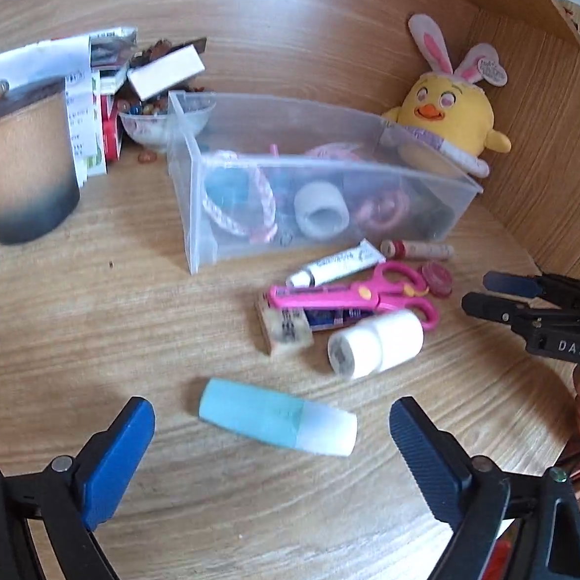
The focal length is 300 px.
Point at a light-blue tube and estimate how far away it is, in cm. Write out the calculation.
Position in the image: (277, 424)
Endpoints: (271, 445), (284, 392)
Span in the image = √((284 - 271)² + (445 - 392)²) = 55 px
Physical span ≈ 2.4 cm
Distance from the camera = focal length × physical span / span in the image = 300 × 2.4 / 55 = 13.1 cm
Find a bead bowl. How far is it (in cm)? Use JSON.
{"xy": [154, 120], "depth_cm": 22.6}
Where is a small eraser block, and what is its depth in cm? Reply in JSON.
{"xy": [284, 328], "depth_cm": 15.8}
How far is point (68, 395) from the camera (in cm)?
12.2
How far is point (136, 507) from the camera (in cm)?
10.0
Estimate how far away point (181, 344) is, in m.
0.153
